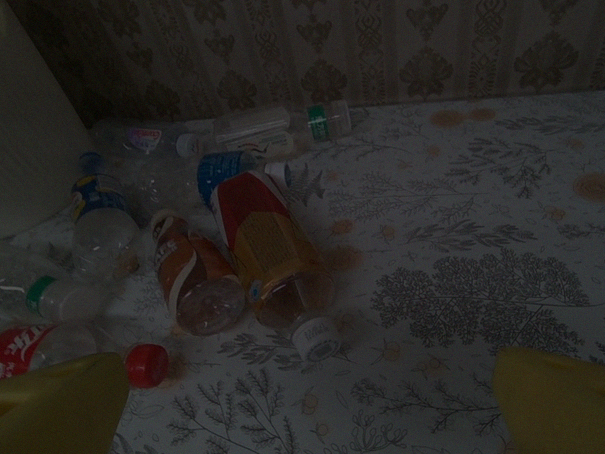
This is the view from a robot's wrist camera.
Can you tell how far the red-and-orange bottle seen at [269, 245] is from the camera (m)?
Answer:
about 0.278m
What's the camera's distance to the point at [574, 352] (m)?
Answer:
about 0.242m
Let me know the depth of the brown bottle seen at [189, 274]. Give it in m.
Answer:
about 0.275m
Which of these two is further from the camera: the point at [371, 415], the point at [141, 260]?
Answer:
the point at [141, 260]
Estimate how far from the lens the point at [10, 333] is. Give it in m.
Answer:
about 0.276m
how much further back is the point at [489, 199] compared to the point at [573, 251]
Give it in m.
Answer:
about 0.057m
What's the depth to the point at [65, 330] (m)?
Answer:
about 0.279m
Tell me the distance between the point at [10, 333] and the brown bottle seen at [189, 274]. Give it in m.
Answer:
about 0.144m
